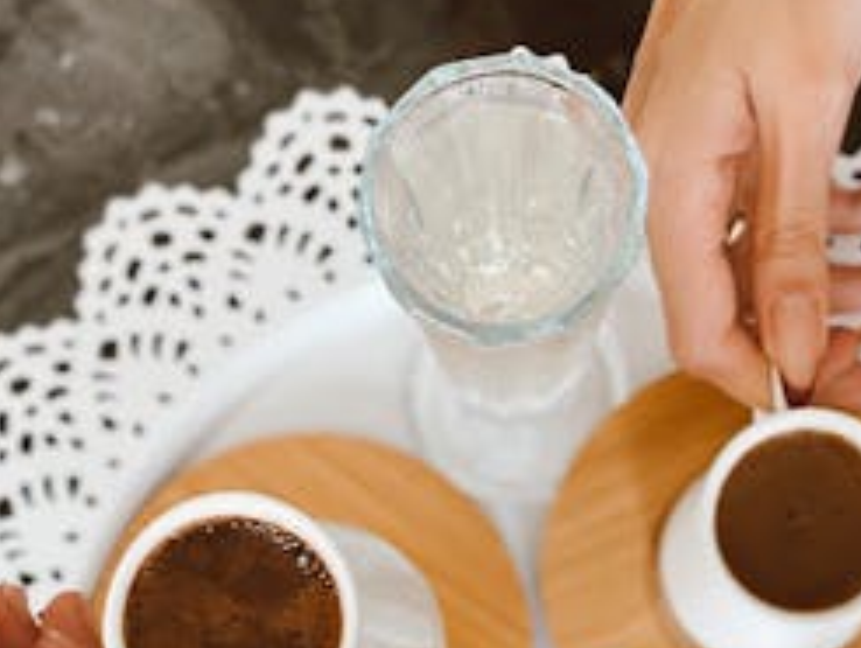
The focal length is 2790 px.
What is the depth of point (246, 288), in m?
0.752
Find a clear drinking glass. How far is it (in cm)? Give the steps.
Pixel: (505, 257)
Edges: (502, 54), (509, 495)
Size in the image = √((509 - 502)² + (495 - 54)²) = 441 px
Physical size ≈ 11.3 cm
Depth = focal length · physical size / size in the image = 2790 · 11.3 / 441 = 71.5 cm
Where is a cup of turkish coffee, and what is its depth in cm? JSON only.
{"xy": [271, 639], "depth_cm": 69.3}
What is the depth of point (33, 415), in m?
0.756
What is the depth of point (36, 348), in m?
0.772
